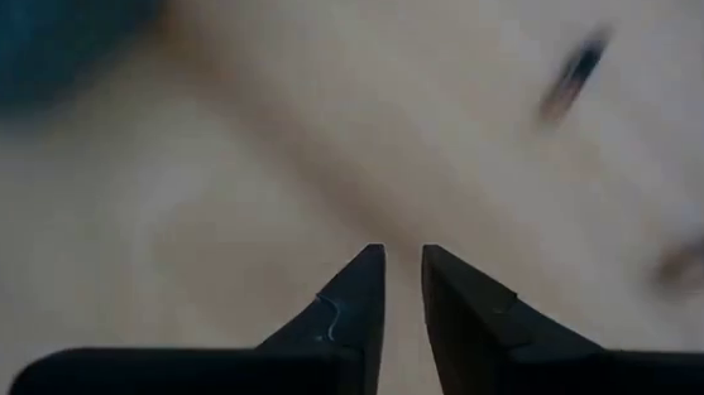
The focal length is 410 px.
Query: Between the spot at [110, 59] and the spot at [316, 307], what's closest to the camera?
Result: spot at [316, 307]
Query: Depth of the spot at [92, 49] from the viewer? Use cm. Just the number.
Result: 17.8
Query: Please tell me the depth of the spot at [34, 72] as seen from the camera. Use cm. Just the number.
Result: 17.5
